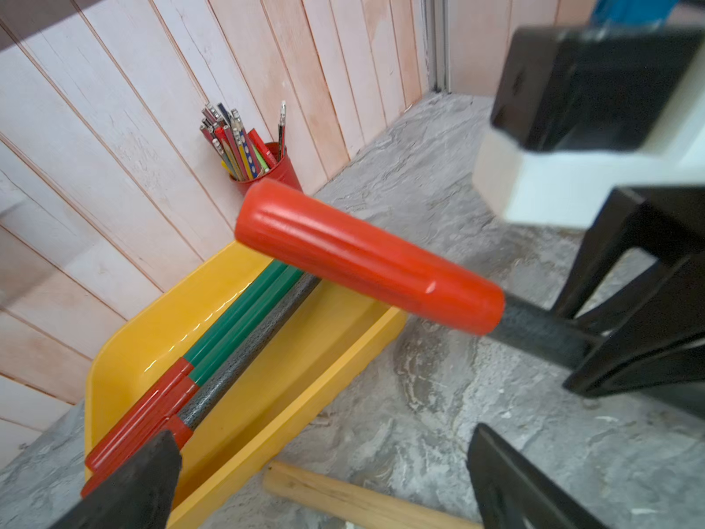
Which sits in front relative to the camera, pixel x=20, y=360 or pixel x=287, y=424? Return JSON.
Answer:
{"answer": "pixel x=287, y=424"}
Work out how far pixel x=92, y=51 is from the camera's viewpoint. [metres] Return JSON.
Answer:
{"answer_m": 0.301}
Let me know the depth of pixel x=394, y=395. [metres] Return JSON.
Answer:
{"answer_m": 0.294}
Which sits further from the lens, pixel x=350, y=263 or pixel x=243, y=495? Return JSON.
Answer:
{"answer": "pixel x=243, y=495"}
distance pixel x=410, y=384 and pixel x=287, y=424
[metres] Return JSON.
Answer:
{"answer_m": 0.125}
